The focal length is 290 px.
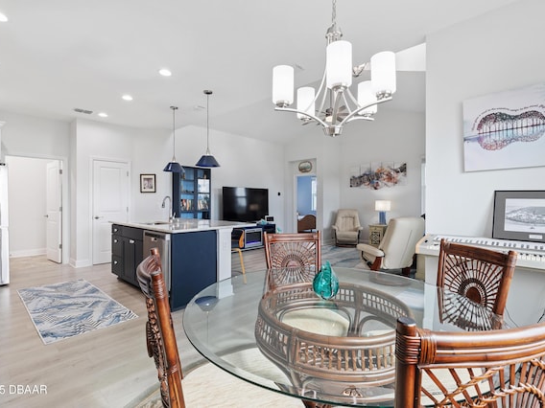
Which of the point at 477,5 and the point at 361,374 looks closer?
the point at 361,374

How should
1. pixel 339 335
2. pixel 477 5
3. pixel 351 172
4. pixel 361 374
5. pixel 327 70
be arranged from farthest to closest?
pixel 351 172 > pixel 477 5 > pixel 327 70 > pixel 339 335 > pixel 361 374

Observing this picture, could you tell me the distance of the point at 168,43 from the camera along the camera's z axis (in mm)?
2746

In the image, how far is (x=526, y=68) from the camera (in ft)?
6.72

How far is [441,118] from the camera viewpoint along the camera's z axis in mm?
2444

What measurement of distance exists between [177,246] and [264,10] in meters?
2.38

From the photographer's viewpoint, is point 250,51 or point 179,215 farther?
point 179,215

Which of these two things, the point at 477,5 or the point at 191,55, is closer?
the point at 477,5

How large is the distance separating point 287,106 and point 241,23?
0.95 metres

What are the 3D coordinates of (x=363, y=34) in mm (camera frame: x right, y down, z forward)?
(801, -1502, 2541)

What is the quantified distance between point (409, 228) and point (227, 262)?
247cm

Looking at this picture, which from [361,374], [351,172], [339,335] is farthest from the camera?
[351,172]

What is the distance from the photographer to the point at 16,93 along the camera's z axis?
4.02m

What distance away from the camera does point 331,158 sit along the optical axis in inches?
314

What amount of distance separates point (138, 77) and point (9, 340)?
2.93 m

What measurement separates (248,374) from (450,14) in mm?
2837

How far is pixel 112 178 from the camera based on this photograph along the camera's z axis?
5.59 m

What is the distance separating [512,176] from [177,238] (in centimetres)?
306

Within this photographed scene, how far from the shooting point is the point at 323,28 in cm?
247

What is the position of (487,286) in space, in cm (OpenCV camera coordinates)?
(112, 43, 149)

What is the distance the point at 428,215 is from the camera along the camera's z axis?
253 cm

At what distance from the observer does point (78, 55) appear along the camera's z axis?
117 inches

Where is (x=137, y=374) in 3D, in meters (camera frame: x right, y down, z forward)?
(-0.92, 1.17, 2.00)
